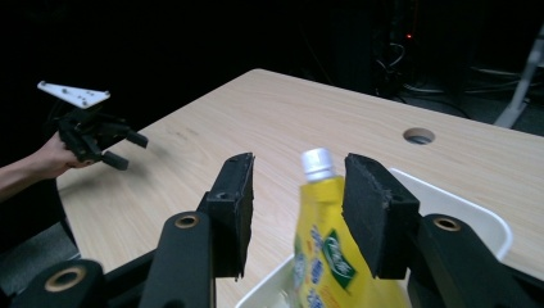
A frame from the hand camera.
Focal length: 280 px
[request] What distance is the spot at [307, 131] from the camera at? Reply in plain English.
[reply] Approximately 55.4 cm.
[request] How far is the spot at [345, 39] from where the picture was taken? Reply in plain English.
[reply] Its depth is about 148.6 cm.
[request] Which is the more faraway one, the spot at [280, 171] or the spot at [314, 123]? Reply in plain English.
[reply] I'd go with the spot at [314, 123].
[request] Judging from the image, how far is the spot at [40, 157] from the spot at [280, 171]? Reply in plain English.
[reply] Straight line: 42.8 cm.
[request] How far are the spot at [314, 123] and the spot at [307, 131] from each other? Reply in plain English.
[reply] roughly 2.9 cm
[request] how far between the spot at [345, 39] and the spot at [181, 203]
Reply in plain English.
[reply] 134.9 cm or so.
